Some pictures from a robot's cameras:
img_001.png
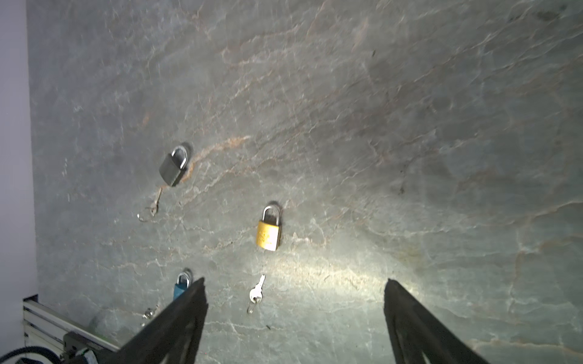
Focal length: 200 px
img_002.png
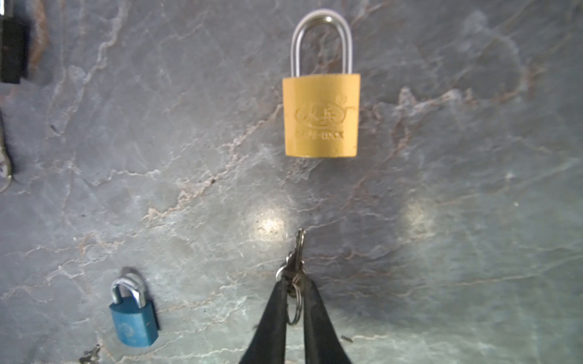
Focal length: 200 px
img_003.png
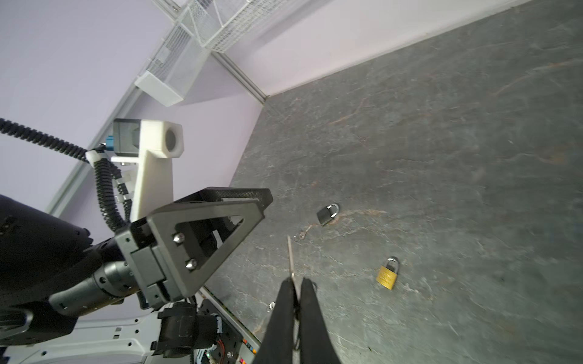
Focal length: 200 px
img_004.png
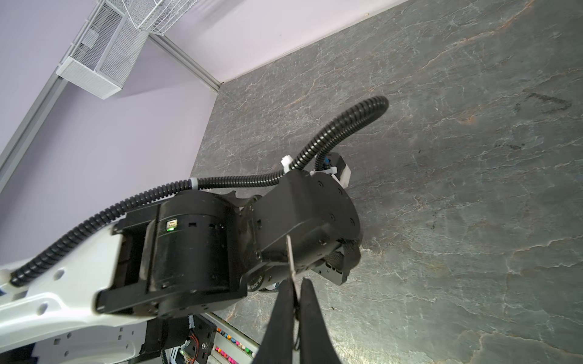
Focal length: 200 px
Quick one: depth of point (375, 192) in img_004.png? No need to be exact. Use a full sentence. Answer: The scene depth at point (375, 192) in img_004.png is 35 cm.
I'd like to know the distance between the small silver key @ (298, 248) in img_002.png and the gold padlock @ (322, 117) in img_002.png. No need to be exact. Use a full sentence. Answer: In the real scene, the small silver key @ (298, 248) in img_002.png and the gold padlock @ (322, 117) in img_002.png are separated by 6 cm, point to point.
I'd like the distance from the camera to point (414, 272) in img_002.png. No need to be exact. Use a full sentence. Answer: The distance between the lens and point (414, 272) in img_002.png is 8 cm.
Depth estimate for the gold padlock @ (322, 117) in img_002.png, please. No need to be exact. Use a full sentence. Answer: The camera sees the gold padlock @ (322, 117) in img_002.png at a depth of 7 cm.
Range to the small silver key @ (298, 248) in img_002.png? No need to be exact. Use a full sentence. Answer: The estimated depth of the small silver key @ (298, 248) in img_002.png from the camera is 9 cm.
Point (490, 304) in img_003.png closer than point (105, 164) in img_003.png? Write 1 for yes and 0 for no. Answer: 0
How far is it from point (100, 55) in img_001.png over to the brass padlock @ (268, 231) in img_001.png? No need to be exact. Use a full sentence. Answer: Measured point to point, point (100, 55) in img_001.png and the brass padlock @ (268, 231) in img_001.png are 42 cm apart.
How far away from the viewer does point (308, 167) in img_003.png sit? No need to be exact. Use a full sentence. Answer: The range from the camera to point (308, 167) in img_003.png is 55 cm.
